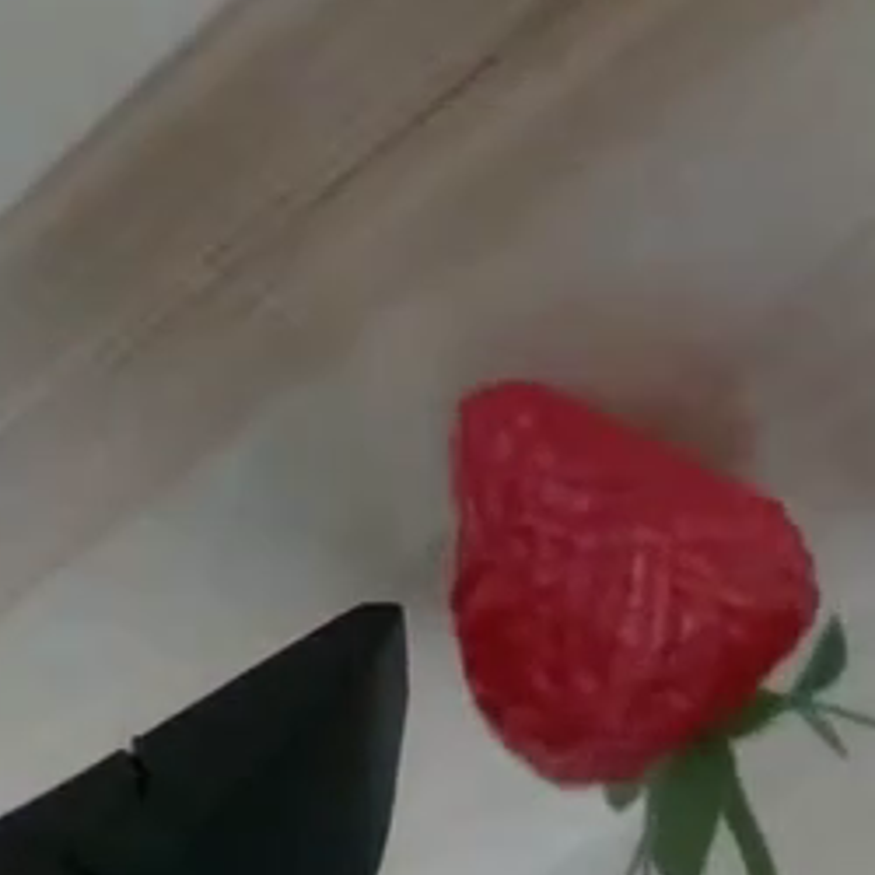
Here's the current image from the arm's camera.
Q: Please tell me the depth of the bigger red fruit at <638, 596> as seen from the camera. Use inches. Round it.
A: About 3 inches.
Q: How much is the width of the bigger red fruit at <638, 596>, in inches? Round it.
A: About 1 inch.
